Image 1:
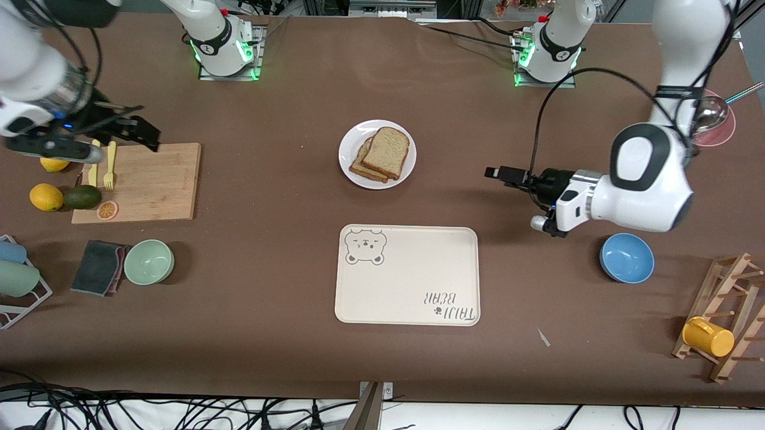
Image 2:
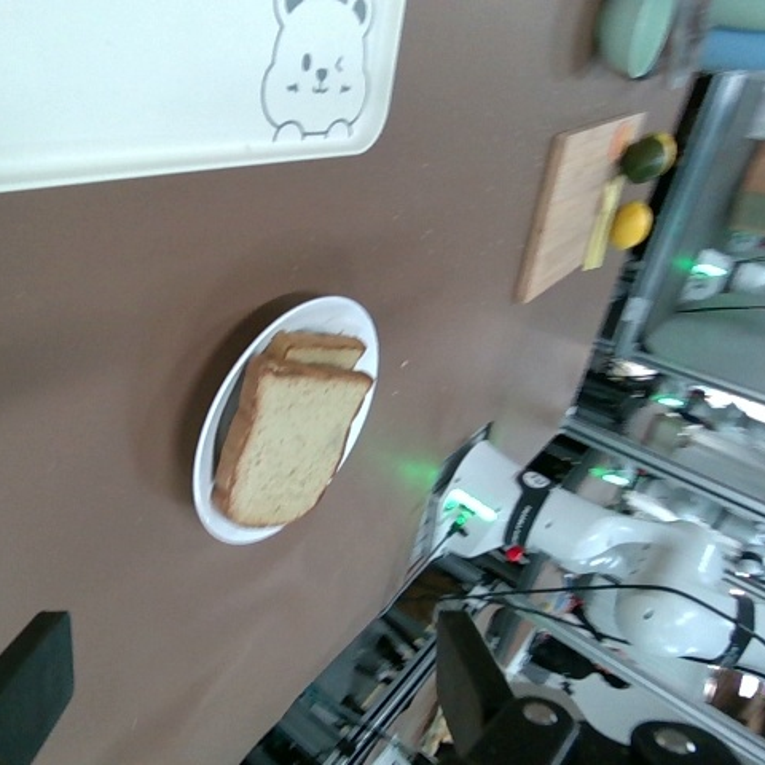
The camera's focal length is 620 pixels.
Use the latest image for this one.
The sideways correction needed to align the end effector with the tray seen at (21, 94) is 4 in to the left.
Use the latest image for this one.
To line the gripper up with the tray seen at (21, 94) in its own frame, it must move 7 in up.
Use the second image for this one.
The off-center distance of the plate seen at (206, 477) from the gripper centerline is 2 in to the left.
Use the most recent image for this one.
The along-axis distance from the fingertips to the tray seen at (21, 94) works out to 5 in.
